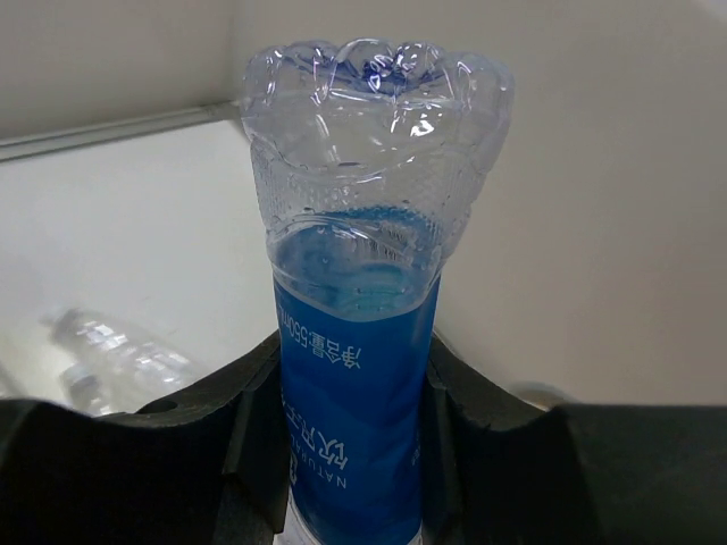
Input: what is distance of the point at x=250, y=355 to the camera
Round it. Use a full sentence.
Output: The range from the camera to the point at x=250, y=355 is 4 inches.
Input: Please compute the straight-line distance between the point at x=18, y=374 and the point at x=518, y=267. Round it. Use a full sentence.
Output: The distance of the point at x=18, y=374 from the point at x=518, y=267 is about 25 inches.
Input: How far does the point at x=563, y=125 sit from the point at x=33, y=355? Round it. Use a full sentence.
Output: In the real scene, the point at x=33, y=355 and the point at x=563, y=125 are separated by 27 inches, point to point.
